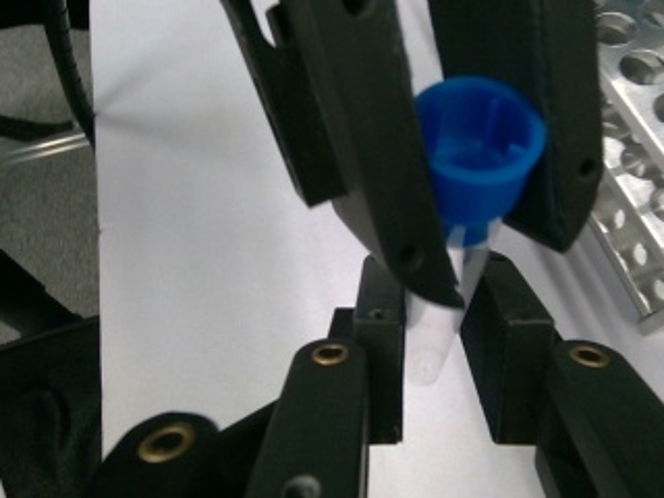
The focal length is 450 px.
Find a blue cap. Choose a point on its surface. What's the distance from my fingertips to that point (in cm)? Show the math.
Where the fingertips would meet: pixel (423, 275), depth ≈ 11.2 cm
Blue cap: pixel (484, 131), depth ≈ 5.0 cm
Ahead = object depth − fingertip depth = 5.0 − 11.2 = -6.2 cm
Right of the fingertips ≈ 0.2 cm
Down from the fingertips ≈ -1.9 cm
Total distance = √(ahead² + right² + down²) = √((-6.2)² + 0.2² + (-1.9)²) = 6.5 cm
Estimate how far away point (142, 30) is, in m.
0.31
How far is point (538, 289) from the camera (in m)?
0.22
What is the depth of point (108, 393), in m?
0.21
